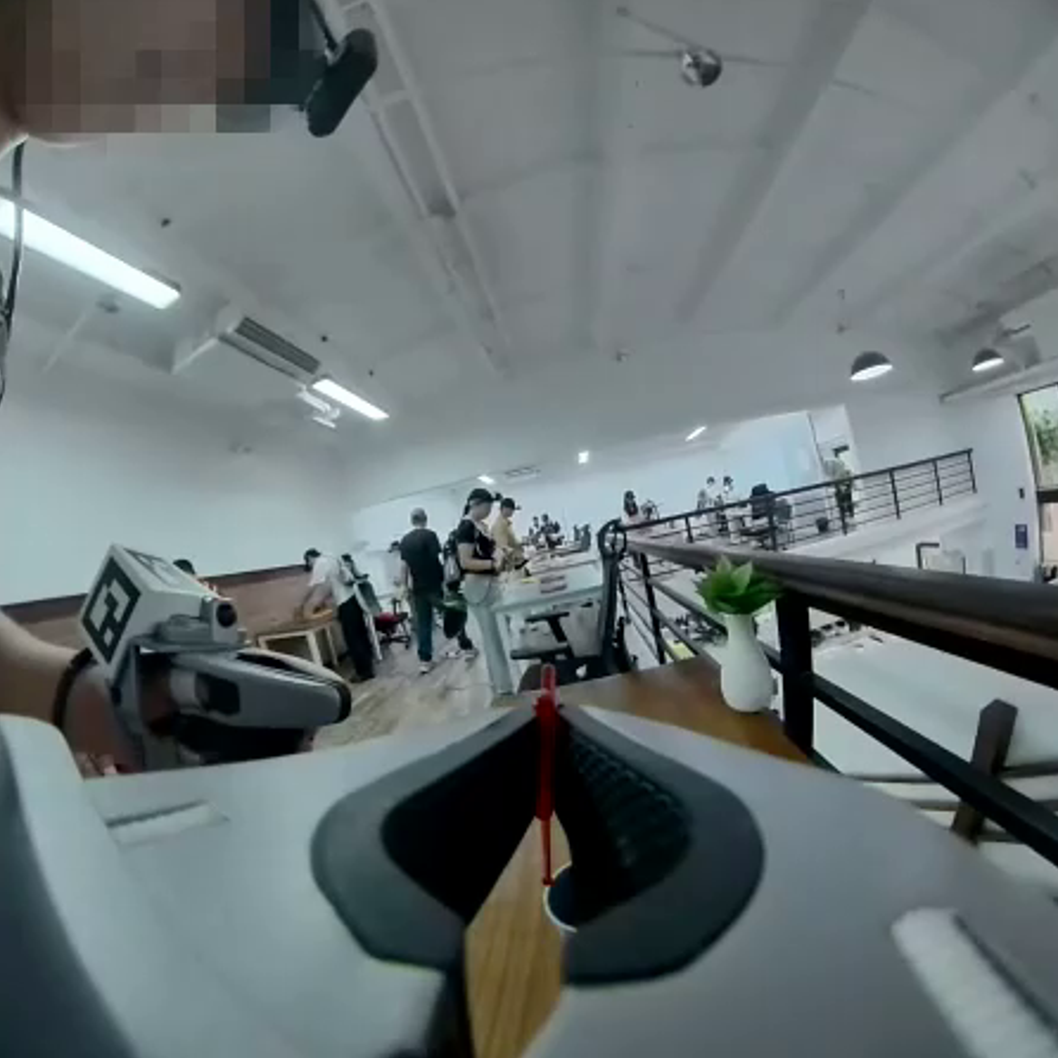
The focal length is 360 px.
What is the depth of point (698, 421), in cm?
453.1
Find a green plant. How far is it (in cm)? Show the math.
Pixel: (731, 589)
Opposite edges: (698, 587), (779, 587)
Size in the image = 779 - 698 = 81 px
Physical size ~ 15.0 cm
Depth = focal length * physical size / size in the image = 360 * 15.0 / 81 = 66.7 cm
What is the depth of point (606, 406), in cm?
457.3
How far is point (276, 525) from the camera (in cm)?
368.6
